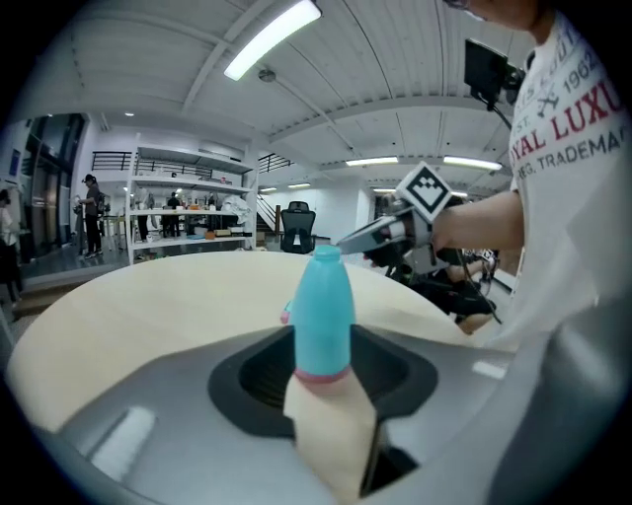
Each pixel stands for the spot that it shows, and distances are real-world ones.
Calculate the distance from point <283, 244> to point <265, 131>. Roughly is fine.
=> 2.6 m
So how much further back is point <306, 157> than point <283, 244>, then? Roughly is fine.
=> 1.6 m
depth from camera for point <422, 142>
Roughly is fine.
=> 2.3 m
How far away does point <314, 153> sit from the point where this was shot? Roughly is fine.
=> 3.6 m
